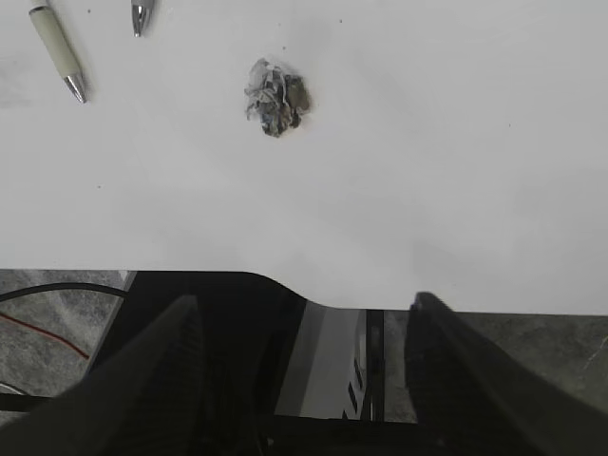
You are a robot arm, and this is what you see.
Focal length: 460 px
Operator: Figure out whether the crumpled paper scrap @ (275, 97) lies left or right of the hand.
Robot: Hmm, left.
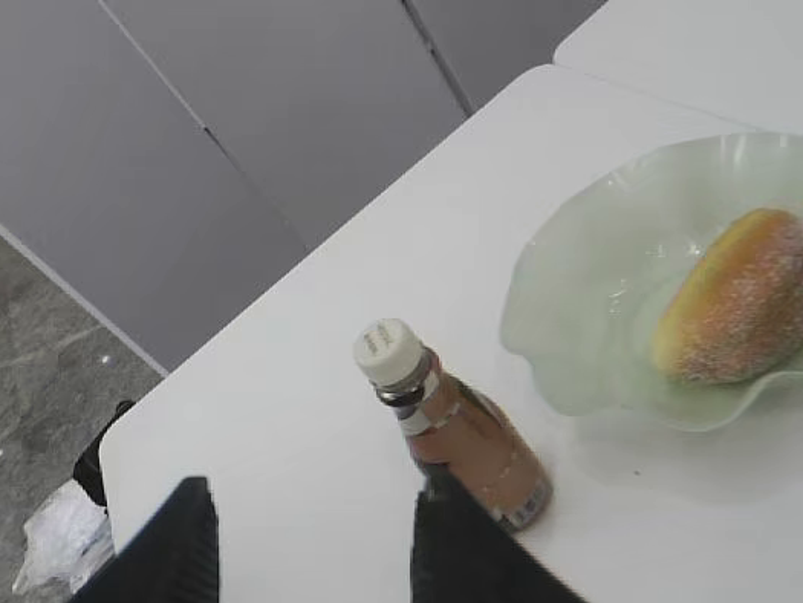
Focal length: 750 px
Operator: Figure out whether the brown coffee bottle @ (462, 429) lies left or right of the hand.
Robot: Hmm, right.
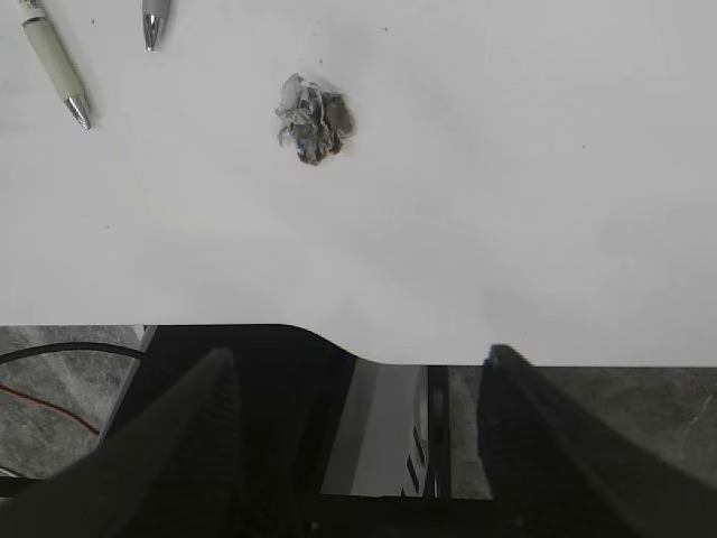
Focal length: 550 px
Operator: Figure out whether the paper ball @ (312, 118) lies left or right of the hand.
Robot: Hmm, left.
